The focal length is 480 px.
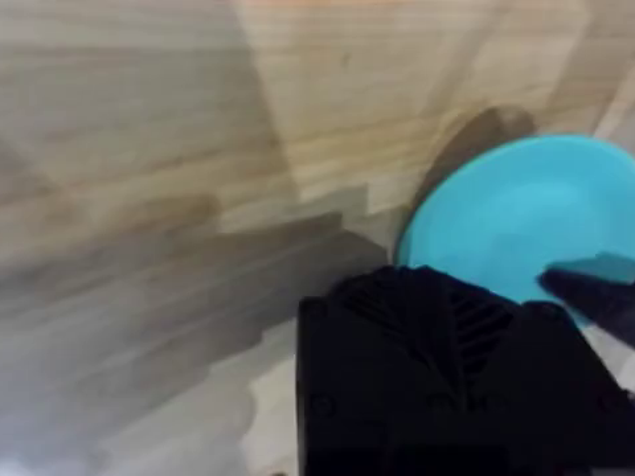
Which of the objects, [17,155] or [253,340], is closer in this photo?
[17,155]

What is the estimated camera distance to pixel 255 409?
0.647ft

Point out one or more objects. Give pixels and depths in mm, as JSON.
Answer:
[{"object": "plate", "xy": [533, 218], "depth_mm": 224}]

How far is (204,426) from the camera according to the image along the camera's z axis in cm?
18.1

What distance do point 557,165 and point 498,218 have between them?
3.1 centimetres

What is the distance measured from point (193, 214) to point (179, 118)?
0.094 ft

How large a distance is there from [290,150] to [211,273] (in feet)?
0.151

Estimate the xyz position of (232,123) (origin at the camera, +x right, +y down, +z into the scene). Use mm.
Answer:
(-24, -32, 132)

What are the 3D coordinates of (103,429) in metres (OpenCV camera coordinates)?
(-0.069, 0.062, 0.151)

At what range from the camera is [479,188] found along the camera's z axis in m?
0.212

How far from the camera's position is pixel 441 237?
19.8cm

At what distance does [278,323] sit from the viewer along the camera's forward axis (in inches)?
7.15

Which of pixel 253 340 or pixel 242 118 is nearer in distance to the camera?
pixel 242 118

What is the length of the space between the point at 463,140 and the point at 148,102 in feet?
0.451

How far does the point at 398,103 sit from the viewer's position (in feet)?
0.562

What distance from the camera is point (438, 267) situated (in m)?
0.201

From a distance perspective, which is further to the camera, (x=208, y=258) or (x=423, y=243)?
(x=423, y=243)

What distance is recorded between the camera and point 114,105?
110mm
